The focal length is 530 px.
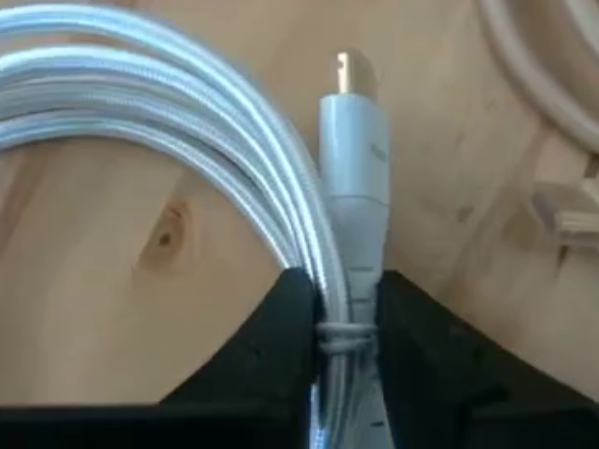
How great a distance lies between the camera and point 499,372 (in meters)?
0.067

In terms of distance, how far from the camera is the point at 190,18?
128 mm

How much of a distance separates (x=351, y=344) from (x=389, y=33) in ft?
0.238

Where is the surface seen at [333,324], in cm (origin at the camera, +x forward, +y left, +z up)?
(9.5, -0.6, -1.8)

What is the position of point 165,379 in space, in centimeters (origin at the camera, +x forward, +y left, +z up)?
(11.8, 3.0, -3.4)

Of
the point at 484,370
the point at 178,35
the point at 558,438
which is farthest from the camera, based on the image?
the point at 178,35

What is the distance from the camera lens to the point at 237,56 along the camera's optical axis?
0.414 feet

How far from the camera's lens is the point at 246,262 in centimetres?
12.0

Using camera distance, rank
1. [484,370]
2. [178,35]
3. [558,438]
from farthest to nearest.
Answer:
[178,35]
[484,370]
[558,438]

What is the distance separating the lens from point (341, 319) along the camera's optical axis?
0.315 feet

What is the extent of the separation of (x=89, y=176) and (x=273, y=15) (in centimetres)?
5.9

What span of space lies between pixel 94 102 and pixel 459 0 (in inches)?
3.45

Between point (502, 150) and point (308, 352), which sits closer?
point (308, 352)

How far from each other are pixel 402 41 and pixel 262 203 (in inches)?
1.98

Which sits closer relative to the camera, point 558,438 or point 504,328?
point 558,438

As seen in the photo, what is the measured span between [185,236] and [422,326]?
6.2 cm

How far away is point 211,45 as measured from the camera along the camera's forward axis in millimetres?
127

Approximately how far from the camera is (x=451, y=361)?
7.0 cm

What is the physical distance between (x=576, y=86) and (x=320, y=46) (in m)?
0.059

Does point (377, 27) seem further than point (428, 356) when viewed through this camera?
Yes

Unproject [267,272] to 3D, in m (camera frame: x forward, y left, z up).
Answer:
(0.119, 0.007, -0.010)

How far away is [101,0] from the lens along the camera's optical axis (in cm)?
13.1

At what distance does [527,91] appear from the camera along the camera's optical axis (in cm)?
11.9
